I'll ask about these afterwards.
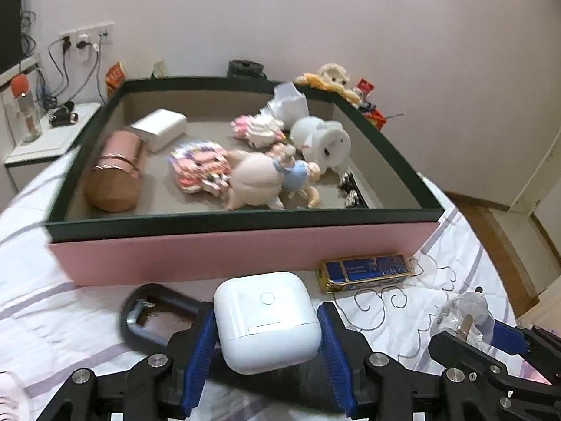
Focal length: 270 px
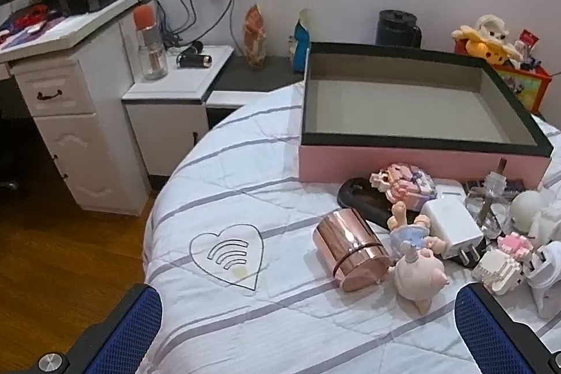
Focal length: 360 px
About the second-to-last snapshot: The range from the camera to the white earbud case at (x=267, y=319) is 10.1 centimeters.
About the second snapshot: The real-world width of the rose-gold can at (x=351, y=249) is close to 4.7 centimeters.
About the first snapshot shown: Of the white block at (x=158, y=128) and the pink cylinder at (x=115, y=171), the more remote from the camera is the white block.
